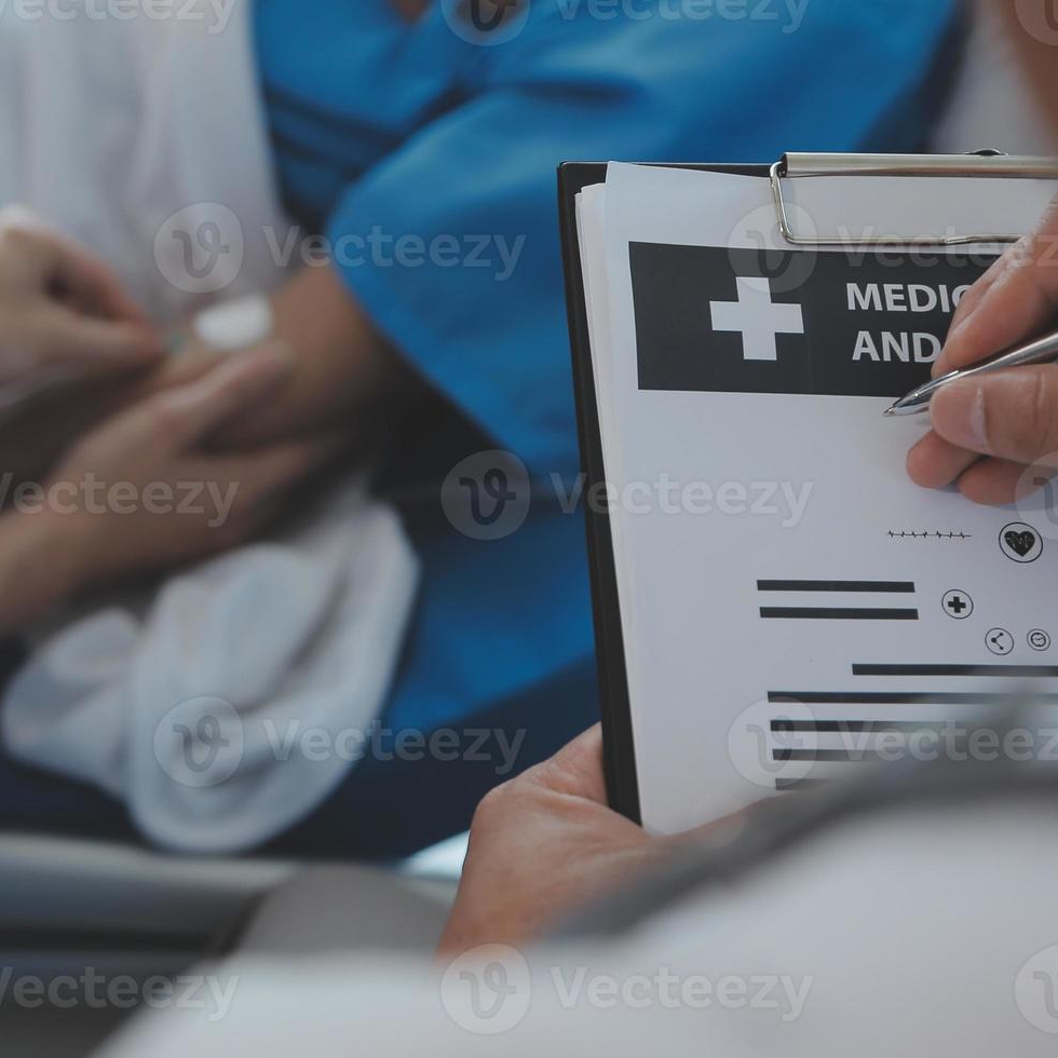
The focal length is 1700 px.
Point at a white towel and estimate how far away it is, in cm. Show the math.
Pixel: (229, 679)
Edge pixels: (60, 773), (416, 571)
Apparent span = √((416 − 60)² + (773 − 571)²) = 409 px
Actual span ≈ 23.5 cm
Distance = focal length × actual span ÷ apparent span = 1700 × 23.5 ÷ 409 = 97.7 cm
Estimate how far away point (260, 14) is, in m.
1.147
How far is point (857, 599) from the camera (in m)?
0.620
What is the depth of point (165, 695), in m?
0.960
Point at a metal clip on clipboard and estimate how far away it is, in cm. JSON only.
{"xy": [905, 170], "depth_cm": 68.7}
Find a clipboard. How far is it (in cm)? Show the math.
Pixel: (591, 410)
Edge pixels: (607, 787), (843, 157)
Apparent span = √((843 − 607)² + (787 − 157)²) = 673 px
Actual span ≈ 25.1 cm
Distance = focal length × actual span ÷ apparent span = 1700 × 25.1 ÷ 673 = 63.4 cm
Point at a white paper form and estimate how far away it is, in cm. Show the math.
Pixel: (822, 498)
Edge pixels: (682, 170), (924, 757)
Apparent span = √((924 − 682)² + (757 − 170)²) = 635 px
Actual span ≈ 23.5 cm
Distance = focal length × actual span ÷ apparent span = 1700 × 23.5 ÷ 635 = 62.9 cm
